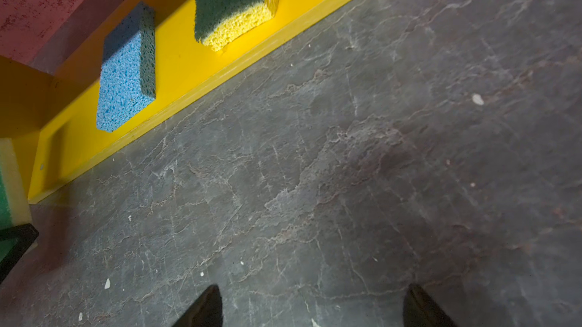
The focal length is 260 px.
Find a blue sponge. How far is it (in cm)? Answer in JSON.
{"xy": [129, 48], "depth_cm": 26.8}
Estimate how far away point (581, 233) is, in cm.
10.0
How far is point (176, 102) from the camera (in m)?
0.235
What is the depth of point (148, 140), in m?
0.261
